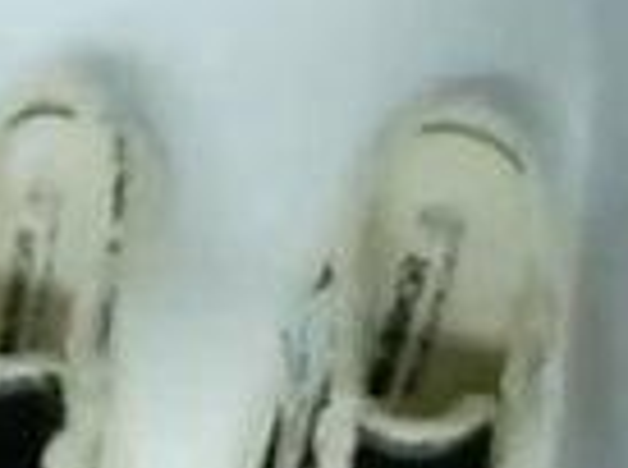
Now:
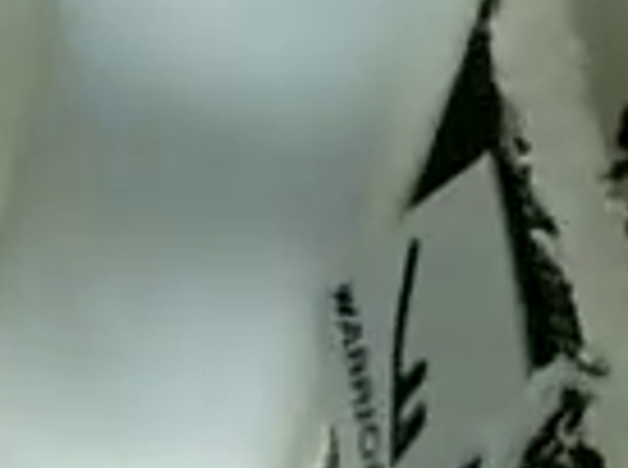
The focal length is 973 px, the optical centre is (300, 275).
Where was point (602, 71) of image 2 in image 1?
[395, 239]
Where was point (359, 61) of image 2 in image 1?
[307, 229]
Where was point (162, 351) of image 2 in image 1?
[221, 354]
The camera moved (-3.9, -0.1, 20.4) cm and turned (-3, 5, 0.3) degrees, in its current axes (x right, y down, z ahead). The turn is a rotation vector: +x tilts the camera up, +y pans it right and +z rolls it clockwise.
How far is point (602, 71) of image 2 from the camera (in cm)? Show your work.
In image 1: (395, 239)
Lens distortion: too large to triangulate
Depth by eye: about 12.9 cm
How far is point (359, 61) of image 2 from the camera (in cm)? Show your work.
In image 1: (307, 229)
Lens distortion: small
Corrected for the turn = (307, 229) rotated by (3, -5, -0.3) degrees = (221, 178)
Parallax in x = 221 - 359 = -138 px
Pixels from centre = 221 - 300 = -79 px
Depth = (focal length * move right - pixels from centre * move ahead) / parallax = (973 * (-3.9) - (-79) * 20.4) / (-138) = (-3794.7 - (-1611.6)) / (-138) = -2183.1 / (-138) = 15.8 cm
